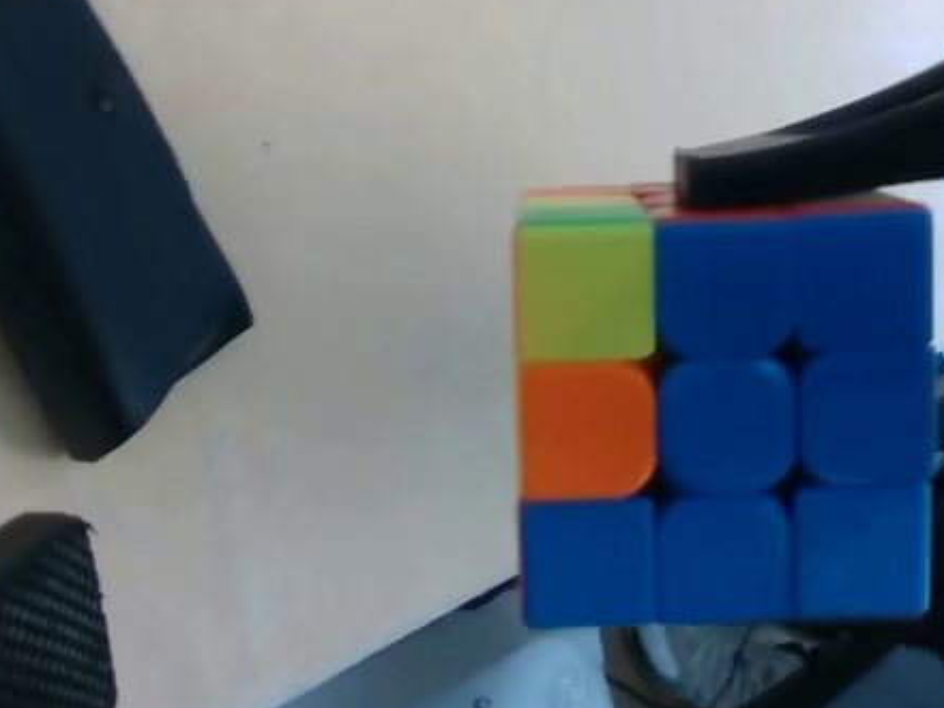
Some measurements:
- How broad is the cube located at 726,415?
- Approximately 49 millimeters.
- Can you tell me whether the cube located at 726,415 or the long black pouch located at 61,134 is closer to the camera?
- Closer: the cube
